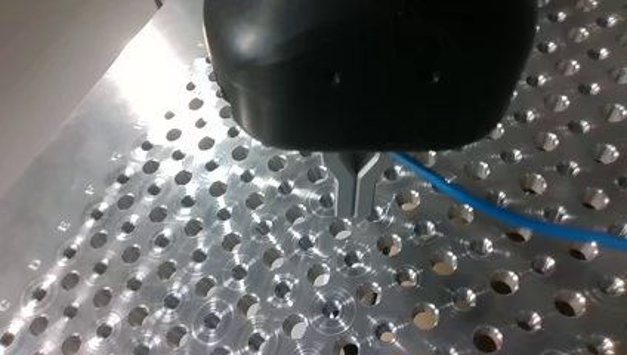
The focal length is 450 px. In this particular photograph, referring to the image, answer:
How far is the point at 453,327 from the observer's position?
5.82 inches

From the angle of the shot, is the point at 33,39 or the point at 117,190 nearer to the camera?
the point at 117,190

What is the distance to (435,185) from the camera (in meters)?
0.175

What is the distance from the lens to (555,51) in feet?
0.643

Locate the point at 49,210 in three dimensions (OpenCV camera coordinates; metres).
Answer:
(-0.130, 0.009, 0.217)

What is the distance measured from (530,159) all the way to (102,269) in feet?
0.590

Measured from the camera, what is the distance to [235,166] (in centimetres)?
20.4

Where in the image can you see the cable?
[503,215]

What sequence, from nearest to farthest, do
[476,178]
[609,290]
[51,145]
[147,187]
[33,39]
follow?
1. [609,290]
2. [476,178]
3. [147,187]
4. [51,145]
5. [33,39]

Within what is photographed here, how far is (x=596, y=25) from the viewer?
7.80 inches

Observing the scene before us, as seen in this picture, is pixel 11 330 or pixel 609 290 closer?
pixel 609 290

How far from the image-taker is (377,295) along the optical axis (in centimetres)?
16.0

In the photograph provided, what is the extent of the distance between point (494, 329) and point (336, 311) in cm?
5.2

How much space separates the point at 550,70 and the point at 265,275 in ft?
0.482

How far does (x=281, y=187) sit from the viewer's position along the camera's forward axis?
0.633 feet

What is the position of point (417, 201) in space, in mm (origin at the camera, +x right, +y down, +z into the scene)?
(39, 4, 177)

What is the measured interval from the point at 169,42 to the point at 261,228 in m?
0.145

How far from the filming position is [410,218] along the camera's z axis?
171 mm
